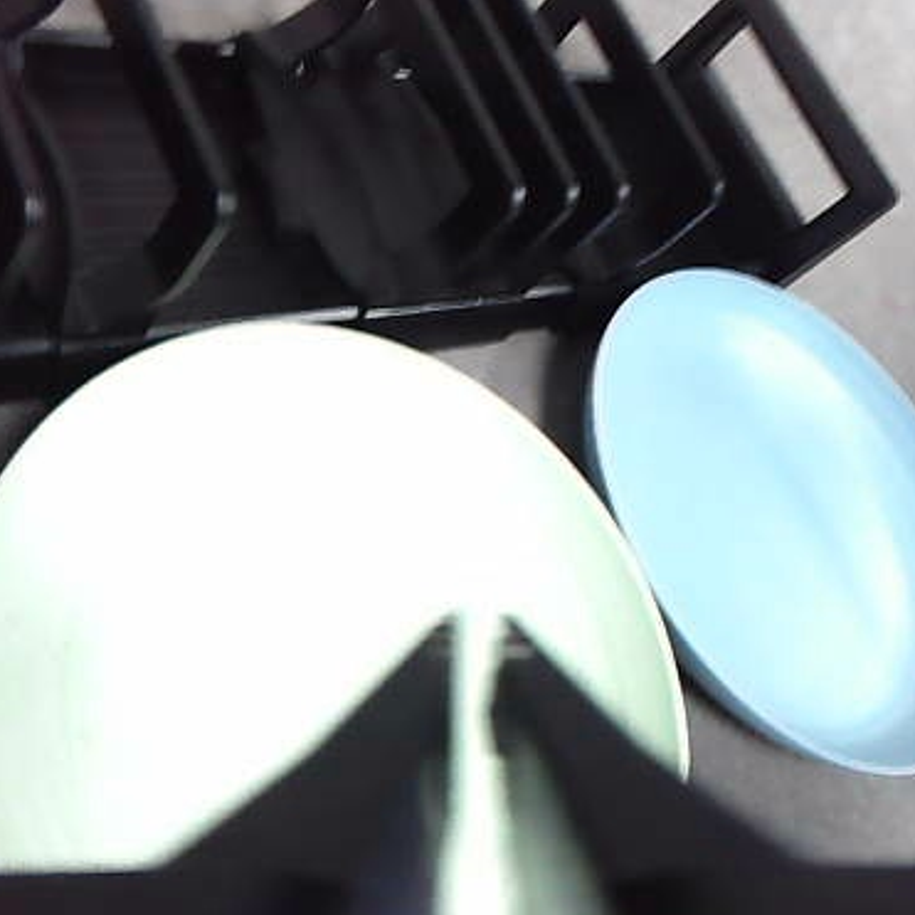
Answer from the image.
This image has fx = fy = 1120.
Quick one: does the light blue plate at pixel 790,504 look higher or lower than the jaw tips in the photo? higher
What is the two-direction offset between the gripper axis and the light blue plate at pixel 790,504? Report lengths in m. right: 0.124, down: 0.113
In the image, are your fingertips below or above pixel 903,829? above
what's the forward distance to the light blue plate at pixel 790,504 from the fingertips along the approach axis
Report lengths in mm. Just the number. 290
